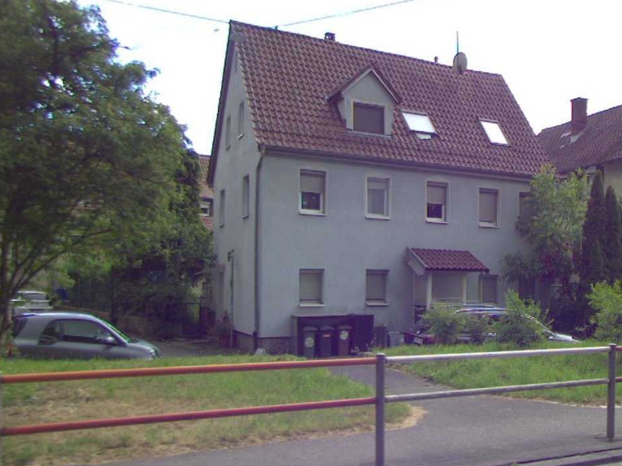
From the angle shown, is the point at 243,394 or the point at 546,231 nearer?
the point at 243,394

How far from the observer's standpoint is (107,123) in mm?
6313

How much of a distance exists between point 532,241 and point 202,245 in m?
12.4

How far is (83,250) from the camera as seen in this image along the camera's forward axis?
763cm

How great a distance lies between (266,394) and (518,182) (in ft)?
58.7

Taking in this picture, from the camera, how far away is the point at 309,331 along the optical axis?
19552 mm

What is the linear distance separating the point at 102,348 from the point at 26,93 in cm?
658

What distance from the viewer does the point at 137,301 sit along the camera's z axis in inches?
1100

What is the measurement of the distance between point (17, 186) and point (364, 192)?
49.5ft

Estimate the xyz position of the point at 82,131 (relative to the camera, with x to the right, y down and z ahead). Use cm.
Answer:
(-204, -87, 647)

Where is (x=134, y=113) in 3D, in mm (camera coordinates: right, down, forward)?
(-1601, -1050, 6530)

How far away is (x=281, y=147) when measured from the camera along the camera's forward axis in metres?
20.0

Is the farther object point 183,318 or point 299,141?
point 183,318

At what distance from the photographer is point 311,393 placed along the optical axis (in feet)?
24.5

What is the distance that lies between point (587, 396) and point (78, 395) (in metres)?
5.98

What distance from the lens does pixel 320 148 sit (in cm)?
2030

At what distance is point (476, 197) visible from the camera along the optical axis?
73.9ft

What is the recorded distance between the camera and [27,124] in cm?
597

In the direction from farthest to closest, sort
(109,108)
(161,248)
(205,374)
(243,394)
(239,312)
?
(239,312) > (205,374) > (161,248) > (243,394) > (109,108)

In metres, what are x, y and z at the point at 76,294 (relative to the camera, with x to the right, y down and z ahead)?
(-11.89, 3.18, 36.06)

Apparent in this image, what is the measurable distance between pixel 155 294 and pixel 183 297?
0.97 meters

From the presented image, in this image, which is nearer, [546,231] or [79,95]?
[79,95]

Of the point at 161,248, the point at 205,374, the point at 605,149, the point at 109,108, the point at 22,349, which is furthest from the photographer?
the point at 605,149
